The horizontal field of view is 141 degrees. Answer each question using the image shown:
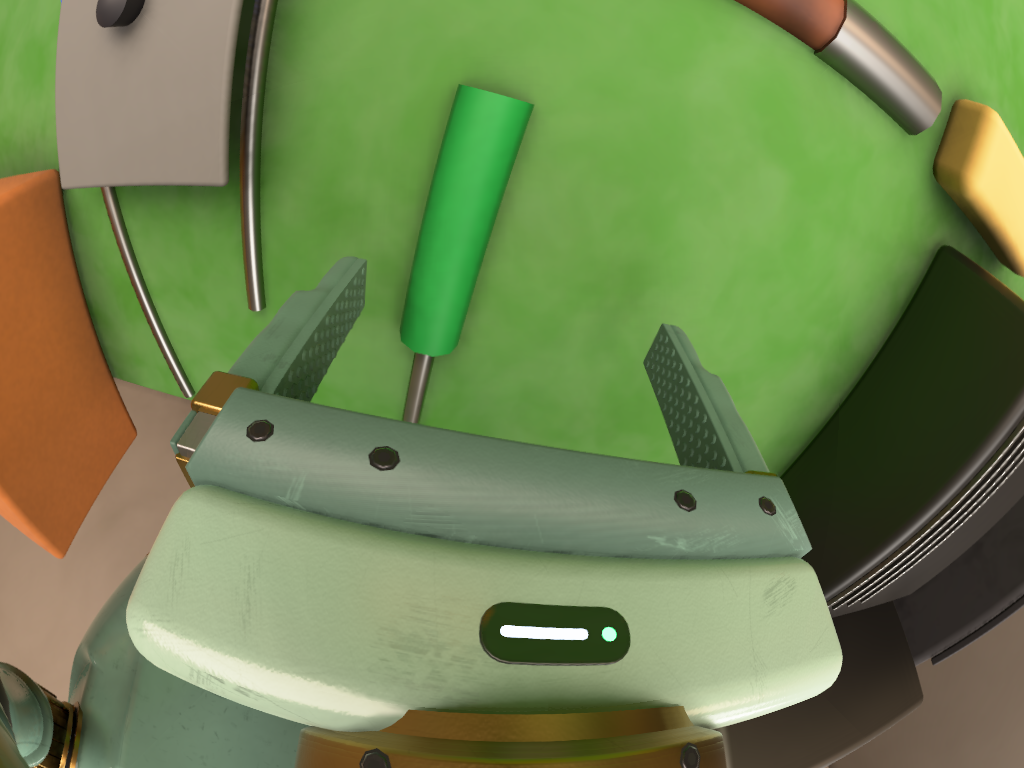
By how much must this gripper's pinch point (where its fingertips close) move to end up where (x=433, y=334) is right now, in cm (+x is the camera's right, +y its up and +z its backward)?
(-3.4, -0.6, -2.2)

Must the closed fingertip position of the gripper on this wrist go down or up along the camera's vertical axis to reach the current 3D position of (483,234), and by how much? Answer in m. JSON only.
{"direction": "up", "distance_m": 0.030}

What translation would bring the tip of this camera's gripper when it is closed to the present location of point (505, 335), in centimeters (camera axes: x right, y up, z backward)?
(-0.4, -0.4, -3.8)

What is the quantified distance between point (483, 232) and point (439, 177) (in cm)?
2.7

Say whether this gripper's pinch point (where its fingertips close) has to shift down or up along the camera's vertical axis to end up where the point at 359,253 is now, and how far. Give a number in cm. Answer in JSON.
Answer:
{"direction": "up", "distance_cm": 2.9}

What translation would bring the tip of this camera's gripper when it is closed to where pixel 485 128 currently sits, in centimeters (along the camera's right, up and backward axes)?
(-1.0, 5.8, 3.0)

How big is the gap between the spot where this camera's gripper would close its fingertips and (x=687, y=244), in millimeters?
79

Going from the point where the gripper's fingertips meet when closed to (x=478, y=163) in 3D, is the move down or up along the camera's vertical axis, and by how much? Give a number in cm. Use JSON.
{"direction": "up", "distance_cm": 4.8}

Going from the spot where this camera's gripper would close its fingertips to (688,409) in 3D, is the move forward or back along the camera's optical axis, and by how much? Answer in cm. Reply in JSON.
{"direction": "back", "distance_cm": 2.8}

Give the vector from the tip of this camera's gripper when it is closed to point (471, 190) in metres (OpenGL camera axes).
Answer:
(-0.015, 0.041, 0.016)

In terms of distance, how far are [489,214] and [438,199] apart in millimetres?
20

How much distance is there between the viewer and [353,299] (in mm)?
131

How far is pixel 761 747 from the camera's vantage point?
0.16 m

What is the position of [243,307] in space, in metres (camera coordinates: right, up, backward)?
(-0.135, 0.039, -0.178)

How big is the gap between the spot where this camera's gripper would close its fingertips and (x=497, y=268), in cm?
2.8

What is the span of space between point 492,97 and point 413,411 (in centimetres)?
15.3

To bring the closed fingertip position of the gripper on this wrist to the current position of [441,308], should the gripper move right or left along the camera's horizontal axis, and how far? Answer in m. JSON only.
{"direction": "left", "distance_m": 0.029}

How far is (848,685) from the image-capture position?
7.49 inches

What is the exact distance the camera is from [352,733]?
3.2 cm

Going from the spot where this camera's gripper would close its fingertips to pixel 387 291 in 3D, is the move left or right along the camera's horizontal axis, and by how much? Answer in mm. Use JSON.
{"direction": "left", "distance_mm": 56}
